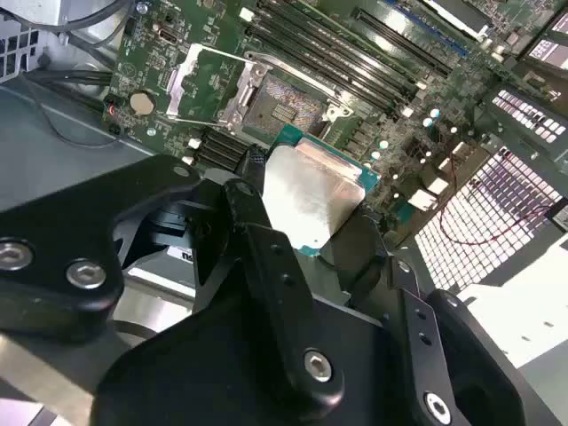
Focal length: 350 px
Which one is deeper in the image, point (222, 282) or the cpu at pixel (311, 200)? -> The cpu at pixel (311, 200)
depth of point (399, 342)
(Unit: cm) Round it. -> 8 cm
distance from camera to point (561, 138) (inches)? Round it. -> 9 in
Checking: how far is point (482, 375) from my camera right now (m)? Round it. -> 0.09 m
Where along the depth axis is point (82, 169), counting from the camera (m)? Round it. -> 0.27 m
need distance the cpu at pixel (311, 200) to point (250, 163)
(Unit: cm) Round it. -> 3 cm
